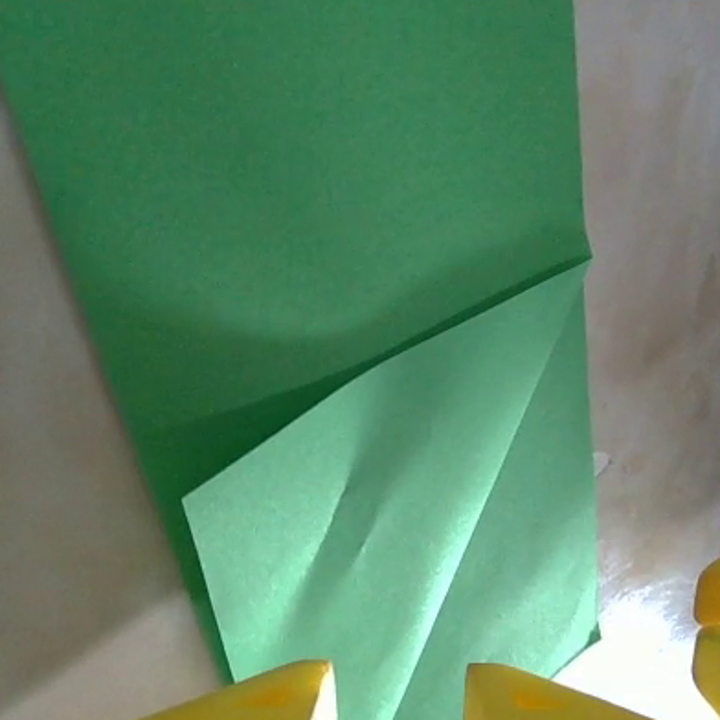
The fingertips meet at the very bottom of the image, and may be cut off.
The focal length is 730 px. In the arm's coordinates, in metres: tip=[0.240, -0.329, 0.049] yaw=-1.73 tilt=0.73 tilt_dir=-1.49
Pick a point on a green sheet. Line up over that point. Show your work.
Green sheet: at (302, 184)
Where the gripper would land: (264, 598)
Offset right in the image ≈ 0.009 m
Offset up in the image ≈ 0.064 m
Image right, in the arm's axes = (cos(yaw), sin(yaw)) = (cos(-1.73), sin(-1.73)) = (-0.159, -0.987)
Image up, in the arm's axes = (-sin(yaw), cos(yaw)) = (0.987, -0.159)
Move = offset right × image right + offset up × image up = 0.009 × (-0.159, -0.987) + 0.064 × (0.987, -0.159) = (0.062, -0.019) m
Target = tip + move = (0.240, -0.329) + (0.062, -0.019) = (0.302, -0.348) m
Length of the move = √(0.062² + (-0.019)²) = 0.065 m
Lined up already (within 0.02 m)? 0.065 ≥ 0.02, so no
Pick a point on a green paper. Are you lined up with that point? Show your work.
Green paper: at (408, 529)
Where the gripper would land: (264, 598)
Offset right in the image ≈ 0.031 m
Offset up in the image ≈ 0.003 m
Image right, in the arm's axes = (cos(yaw), sin(yaw)) = (cos(-1.73), sin(-1.73)) = (-0.159, -0.987)
Image up, in the arm's axes = (-sin(yaw), cos(yaw)) = (0.987, -0.159)
Move = offset right × image right + offset up × image up = 0.031 × (-0.159, -0.987) + 0.003 × (0.987, -0.159) = (-0.002, -0.031) m
Target = tip + move = (0.240, -0.329) + (-0.002, -0.031) = (0.238, -0.360) m
Length of the move = √((-0.002)² + (-0.031)²) = 0.031 m
Lined up (within 0.02 m)? 0.031 ≥ 0.02, so no
